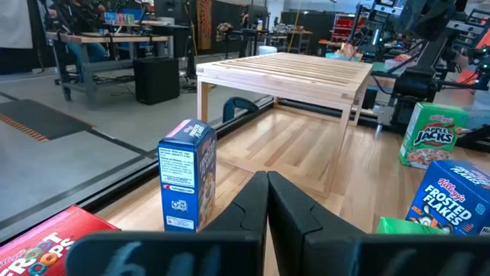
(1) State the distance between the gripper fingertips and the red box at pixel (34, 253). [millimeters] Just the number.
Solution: 117
